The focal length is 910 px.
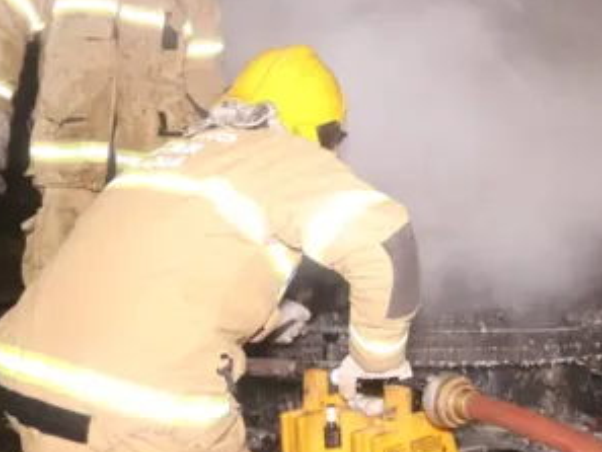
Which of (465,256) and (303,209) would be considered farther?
(465,256)

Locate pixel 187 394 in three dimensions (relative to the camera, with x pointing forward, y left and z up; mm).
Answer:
(2344, 289, -432)

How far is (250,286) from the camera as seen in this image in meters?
2.44

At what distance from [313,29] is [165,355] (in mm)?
3550

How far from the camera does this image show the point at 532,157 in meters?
5.10

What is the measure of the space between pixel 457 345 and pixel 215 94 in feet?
4.82

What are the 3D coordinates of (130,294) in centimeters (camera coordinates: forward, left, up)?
(232, 43, -17)

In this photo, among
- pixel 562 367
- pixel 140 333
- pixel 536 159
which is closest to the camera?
pixel 140 333

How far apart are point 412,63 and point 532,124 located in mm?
810

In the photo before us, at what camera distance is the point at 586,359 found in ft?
12.4

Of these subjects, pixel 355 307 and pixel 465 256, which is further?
pixel 465 256

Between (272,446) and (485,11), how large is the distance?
10.5 ft

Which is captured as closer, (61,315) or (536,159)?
(61,315)

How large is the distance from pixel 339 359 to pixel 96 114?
4.61ft

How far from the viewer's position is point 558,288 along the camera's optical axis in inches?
164

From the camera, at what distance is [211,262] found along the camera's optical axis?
7.73 feet

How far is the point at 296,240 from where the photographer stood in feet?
8.02

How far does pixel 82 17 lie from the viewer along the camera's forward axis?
3577 millimetres

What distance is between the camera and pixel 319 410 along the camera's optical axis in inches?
102

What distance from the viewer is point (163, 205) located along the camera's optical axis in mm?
2376

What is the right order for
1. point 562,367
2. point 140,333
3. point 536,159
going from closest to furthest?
point 140,333 → point 562,367 → point 536,159

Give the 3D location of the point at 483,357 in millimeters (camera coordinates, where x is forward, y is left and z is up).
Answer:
(3761, -766, -552)

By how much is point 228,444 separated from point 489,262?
7.46ft
